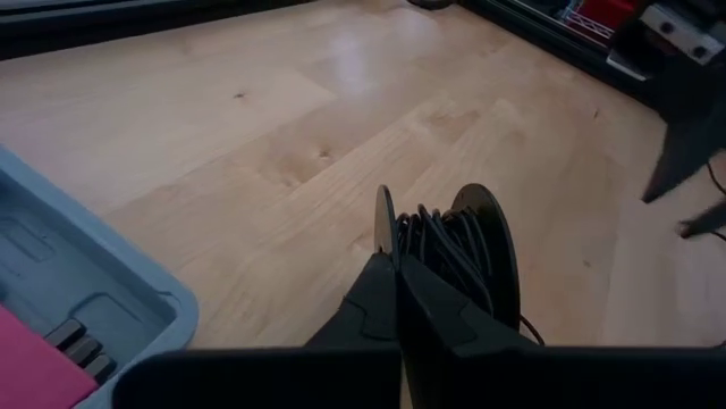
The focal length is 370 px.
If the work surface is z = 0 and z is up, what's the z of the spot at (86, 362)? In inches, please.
0.6 inches.
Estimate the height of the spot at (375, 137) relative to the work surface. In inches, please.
0.0 inches.
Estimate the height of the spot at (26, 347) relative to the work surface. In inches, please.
0.8 inches.
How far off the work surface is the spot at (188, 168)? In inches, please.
0.0 inches.
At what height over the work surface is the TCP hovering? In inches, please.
2.3 inches.
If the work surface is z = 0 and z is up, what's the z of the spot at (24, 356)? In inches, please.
0.8 inches.
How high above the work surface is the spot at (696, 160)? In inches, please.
3.4 inches.
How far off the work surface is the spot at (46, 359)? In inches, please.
0.8 inches.
